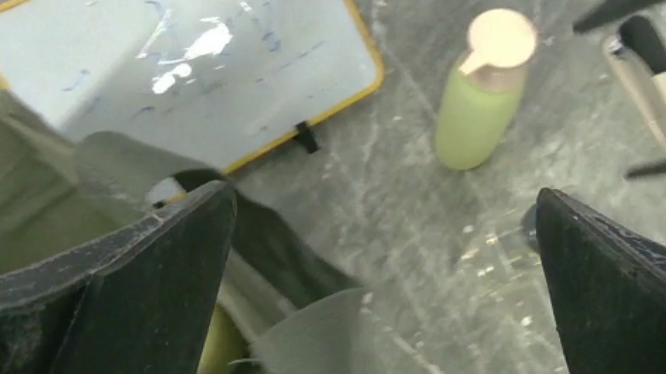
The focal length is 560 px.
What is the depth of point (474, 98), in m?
0.42
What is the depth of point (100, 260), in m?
0.09
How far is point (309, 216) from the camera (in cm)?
52.3
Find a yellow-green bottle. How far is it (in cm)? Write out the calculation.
Pixel: (484, 86)
Endpoints: (449, 78), (518, 101)
Span in the image = √((518 − 449)² + (101 − 78)²) = 73 px
True span ≈ 5.7 cm
Distance = focal length × true span ÷ span in the image = 560 × 5.7 ÷ 73 = 43.7 cm
